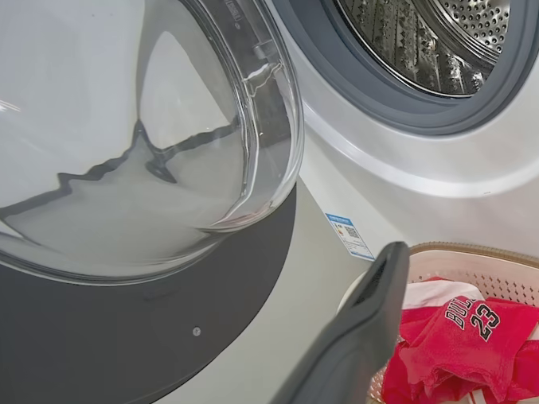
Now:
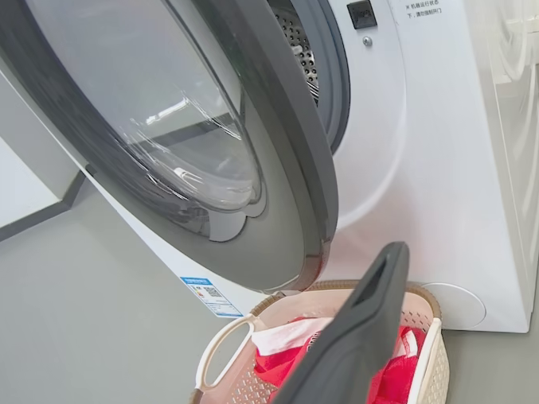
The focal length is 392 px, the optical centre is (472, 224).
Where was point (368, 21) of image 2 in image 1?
out of view
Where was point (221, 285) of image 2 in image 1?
[363, 226]
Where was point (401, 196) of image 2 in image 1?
out of view
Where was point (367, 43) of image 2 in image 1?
out of view
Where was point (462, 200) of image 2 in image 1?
out of view
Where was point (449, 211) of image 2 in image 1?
out of view
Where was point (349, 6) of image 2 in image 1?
out of view
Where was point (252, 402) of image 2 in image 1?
hidden
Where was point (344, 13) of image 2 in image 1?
out of view
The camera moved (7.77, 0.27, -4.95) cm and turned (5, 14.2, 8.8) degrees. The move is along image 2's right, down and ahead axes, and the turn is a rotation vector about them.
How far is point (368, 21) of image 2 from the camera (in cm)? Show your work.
In image 1: out of view, so can't triangulate
Estimated depth: about 35.4 cm
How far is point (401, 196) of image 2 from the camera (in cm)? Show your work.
In image 1: out of view, so can't triangulate
Estimated depth: about 45.6 cm
